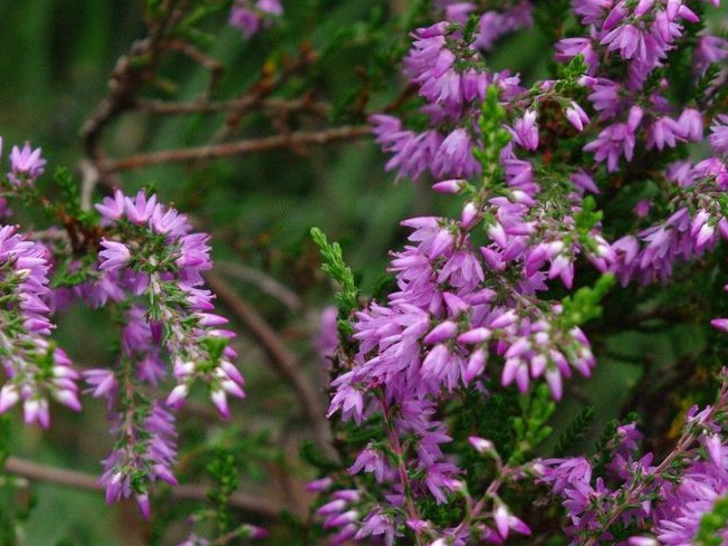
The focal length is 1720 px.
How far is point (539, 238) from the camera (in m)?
0.14
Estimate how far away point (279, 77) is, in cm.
18.5
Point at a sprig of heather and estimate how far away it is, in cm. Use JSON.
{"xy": [154, 336], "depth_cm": 15.1}
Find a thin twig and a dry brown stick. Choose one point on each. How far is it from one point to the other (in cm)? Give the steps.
Thin twig: pixel (175, 492), depth ≈ 18.4 cm
Dry brown stick: pixel (231, 150), depth ≈ 18.2 cm
Difference in the image plane ≈ 3.7 cm
Depth difference = 18.4 − 18.2 = 0.2 cm
Distance = √(difference in the image plane² + depth difference²) = √(3.7² + 0.2²) = 3.7 cm
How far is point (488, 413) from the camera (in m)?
0.15
